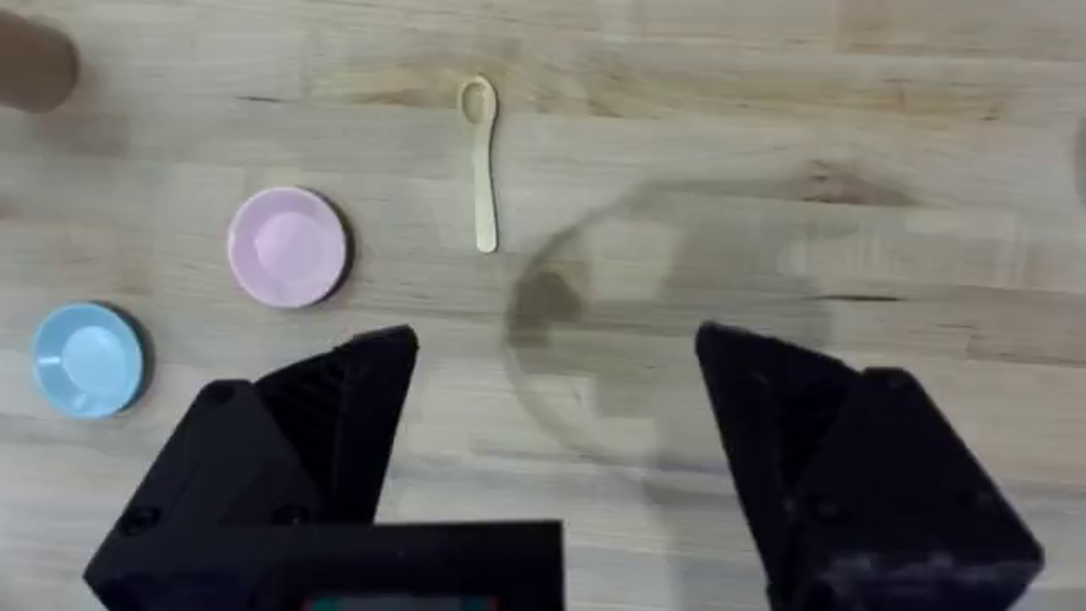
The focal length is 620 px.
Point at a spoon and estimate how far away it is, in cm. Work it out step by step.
Location: (481, 162)
Edges: (477, 75), (477, 248)
Apparent size = 248 - 75 = 173 px
Actual size ≈ 10.9 cm
Depth = focal length * actual size / apparent size = 620 * 10.9 / 173 = 39.1 cm
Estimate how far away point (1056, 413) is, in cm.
38.7
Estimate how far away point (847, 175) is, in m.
0.38
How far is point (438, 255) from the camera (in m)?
0.41
